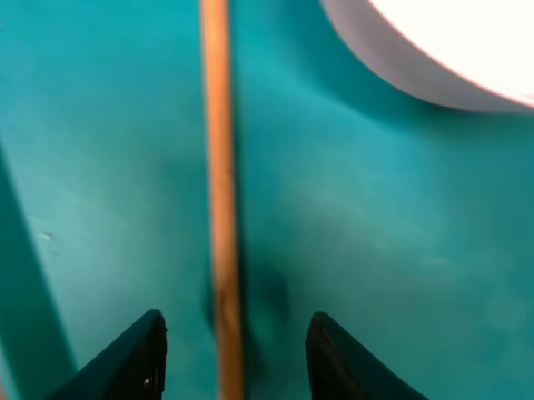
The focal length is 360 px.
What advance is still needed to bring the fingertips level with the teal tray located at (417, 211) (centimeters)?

3.3 centimeters

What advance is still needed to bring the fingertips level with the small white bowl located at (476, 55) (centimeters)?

4.4 centimeters

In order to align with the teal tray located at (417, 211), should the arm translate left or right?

Right

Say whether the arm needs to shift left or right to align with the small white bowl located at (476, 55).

Right

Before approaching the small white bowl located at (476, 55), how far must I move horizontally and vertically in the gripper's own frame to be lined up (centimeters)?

Right by 7.3 centimeters and up by 6.6 centimeters

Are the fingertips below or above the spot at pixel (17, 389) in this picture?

Above

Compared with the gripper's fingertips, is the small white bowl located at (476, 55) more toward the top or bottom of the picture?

Top

